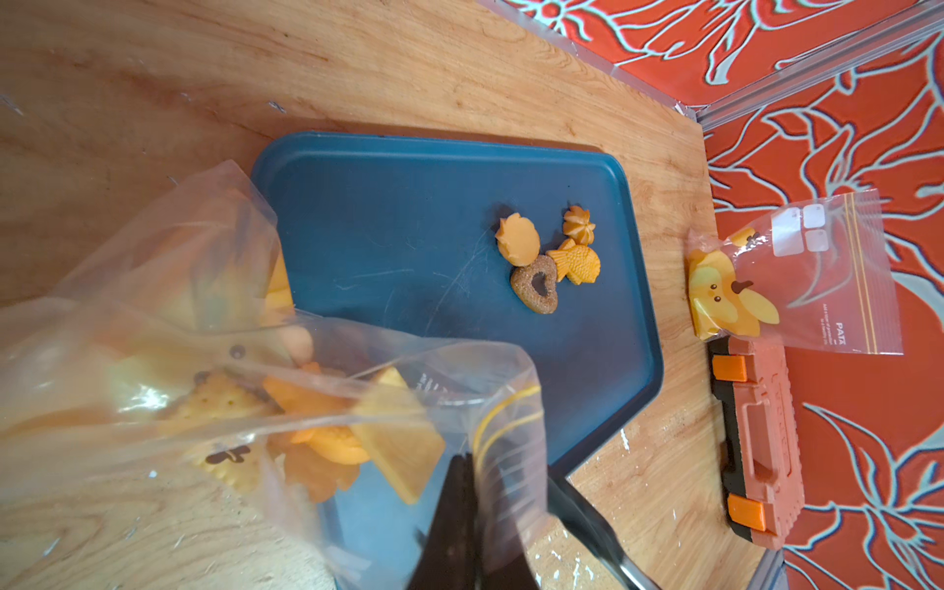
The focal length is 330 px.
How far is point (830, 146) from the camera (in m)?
0.542
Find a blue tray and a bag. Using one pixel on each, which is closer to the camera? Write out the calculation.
Blue tray: pixel (388, 207), depth ≈ 22.2 cm
Bag: pixel (794, 279), depth ≈ 41.3 cm
Depths: 22.2 < 41.3
Closer: blue tray
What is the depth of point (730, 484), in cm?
47.6
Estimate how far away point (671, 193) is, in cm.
50.3
